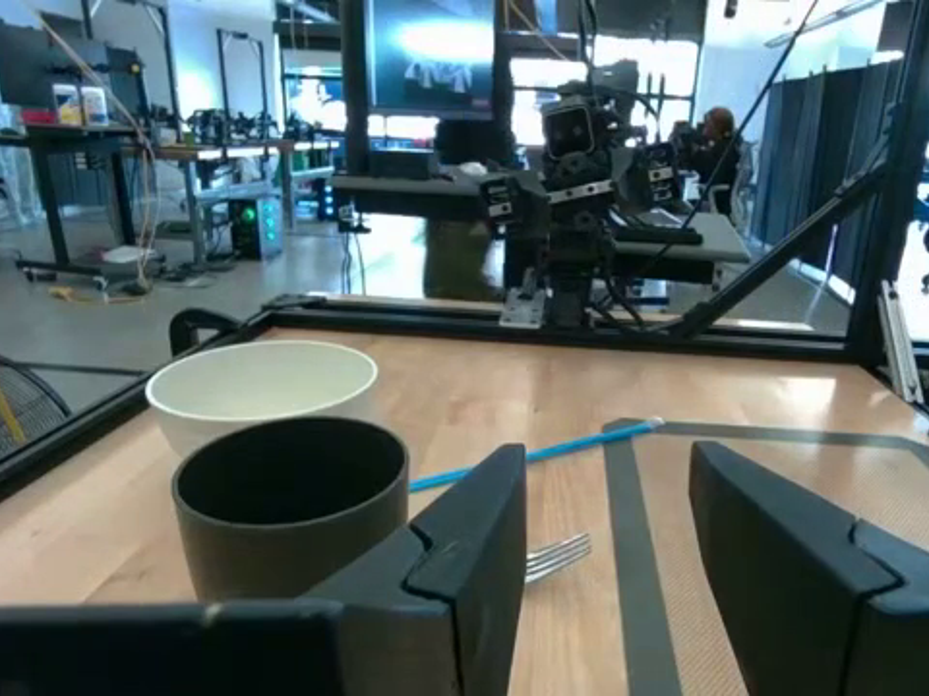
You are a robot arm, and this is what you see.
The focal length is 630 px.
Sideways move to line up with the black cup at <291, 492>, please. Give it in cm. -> I need to move sideways to line up with the black cup at <291, 492>, and the move is 11.3 cm left.
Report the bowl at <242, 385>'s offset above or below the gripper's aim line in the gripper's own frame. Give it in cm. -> In the gripper's frame, the vertical correction needed to align with the bowl at <242, 385> is 12.3 cm down.
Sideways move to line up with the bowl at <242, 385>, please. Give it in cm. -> I need to move sideways to line up with the bowl at <242, 385>, and the move is 23.5 cm left.
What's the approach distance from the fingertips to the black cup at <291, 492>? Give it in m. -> Counting only the direction the gripper points, the black cup at <291, 492> is ahead of the jaw tips by 0.119 m.
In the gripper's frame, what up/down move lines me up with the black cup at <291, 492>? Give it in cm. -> The gripper's vertical error to the black cup at <291, 492>, expressed in its own frame, is 8.1 cm down.
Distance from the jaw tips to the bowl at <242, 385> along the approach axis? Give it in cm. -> Measured along the approach axis, the fingertips are short of the bowl at <242, 385> by 32.7 cm.
